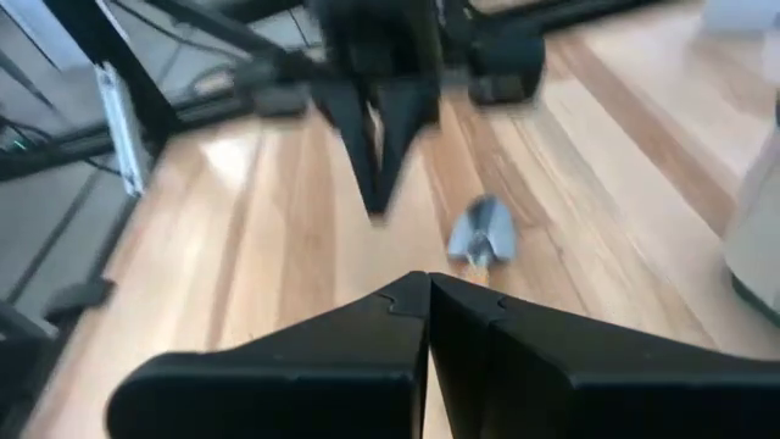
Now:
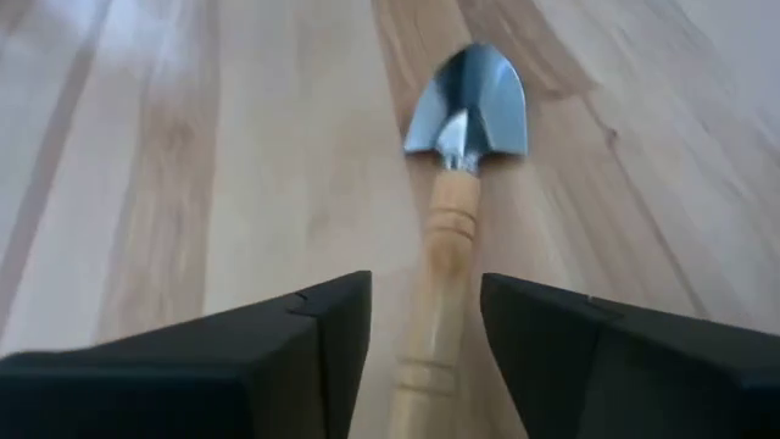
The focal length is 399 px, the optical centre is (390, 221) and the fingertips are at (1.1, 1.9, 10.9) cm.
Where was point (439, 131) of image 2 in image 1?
[468, 243]
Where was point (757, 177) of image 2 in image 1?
[634, 277]
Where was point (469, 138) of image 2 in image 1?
[482, 248]
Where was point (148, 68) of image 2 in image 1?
[288, 204]
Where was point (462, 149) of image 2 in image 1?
[479, 254]
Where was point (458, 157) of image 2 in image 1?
[477, 258]
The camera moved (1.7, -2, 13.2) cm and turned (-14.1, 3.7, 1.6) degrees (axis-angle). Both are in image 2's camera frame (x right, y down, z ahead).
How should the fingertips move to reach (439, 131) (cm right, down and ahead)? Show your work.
Same point in image 1: (468, 243)
Lens distortion: small, but the parallax is too slight for a reliable depth
Depth: about 15.4 cm
Right of the camera = (x - centre x) * depth / focal length = (439 - 390) * 15.4 / 399 = 1.9 cm
Down from the camera = (y - centre y) * depth / focal length = (131 - 221) * 15.4 / 399 = -3.5 cm
Offset = (right, down, depth) - fingertips = (1.9, -3.5, 15.4) - (1.1, 1.9, 10.9) = (0.8, -5.4, 4.5) cm
Between the fingers? no
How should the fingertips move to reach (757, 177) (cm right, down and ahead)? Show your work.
Same point in image 1: (634, 277)
Lens distortion: small
Corrected for the turn = (634, 277) rotated by (14.1, -3.7, -1.6) degrees = (599, 172)
Shift in x = 599 - 757 = -158 px
Pixels from centre = 599 - 390 = 209 px
Depth = (focal length * move right - pixels from centre * move ahead) / shift = (399 * 1.7 - 209 * 13.2) / (-158) = (678.3 - 2758.8) / (-158) = -2080.5 / (-158) = 13.2 cm
Right of the camera: about 12.3 cm
Down from the camera: about -1.5 cm
Offset = (right, down, depth) - fingertips = (12.3, -1.5, 13.2) - (1.1, 1.9, 10.9) = (11.2, -3.4, 2.3) cm
Between the fingers? no
